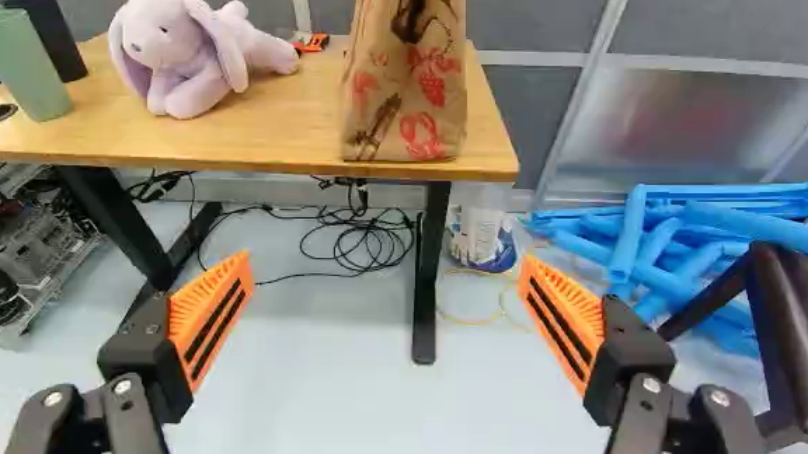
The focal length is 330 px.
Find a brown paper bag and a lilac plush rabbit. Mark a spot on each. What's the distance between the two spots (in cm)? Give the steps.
Brown paper bag: at (406, 86), depth ~ 44.0 cm
Lilac plush rabbit: at (183, 49), depth ~ 53.7 cm
Difference in the image plane ~ 36.9 cm
Depth difference = 53.7 - 44.0 = 9.7 cm
Straight-line distance = sqrt(difference in the image plane**2 + depth difference**2) = sqrt(36.9**2 + 9.7**2) = 38.2 cm
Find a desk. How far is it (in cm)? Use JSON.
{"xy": [281, 128], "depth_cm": 57.2}
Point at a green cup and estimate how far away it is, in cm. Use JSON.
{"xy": [17, 60], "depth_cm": 51.4}
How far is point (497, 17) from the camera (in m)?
0.940
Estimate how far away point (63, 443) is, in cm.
8.8
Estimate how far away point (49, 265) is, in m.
1.001
